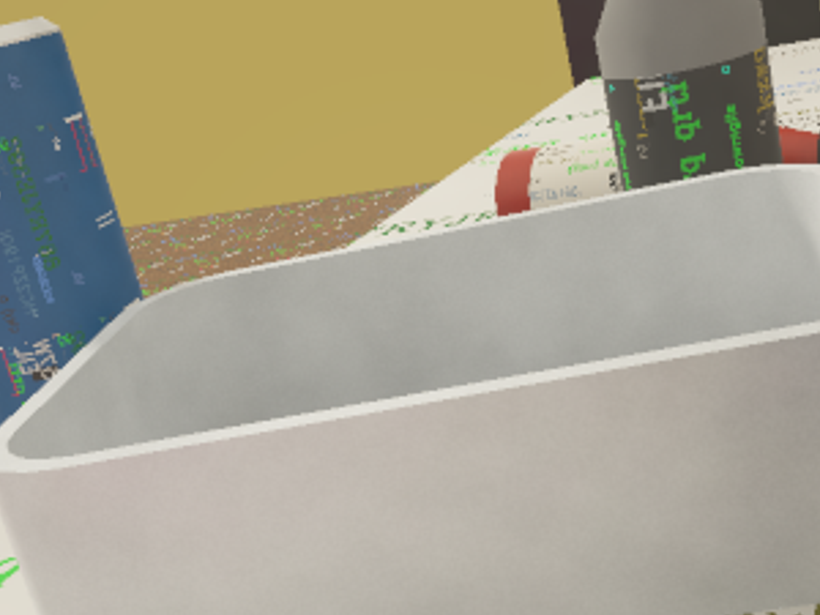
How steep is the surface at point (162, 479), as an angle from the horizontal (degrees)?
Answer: 90
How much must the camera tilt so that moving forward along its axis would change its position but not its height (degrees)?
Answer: 16
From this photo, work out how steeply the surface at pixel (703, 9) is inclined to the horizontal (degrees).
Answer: 63
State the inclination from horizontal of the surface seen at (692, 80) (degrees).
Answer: 90
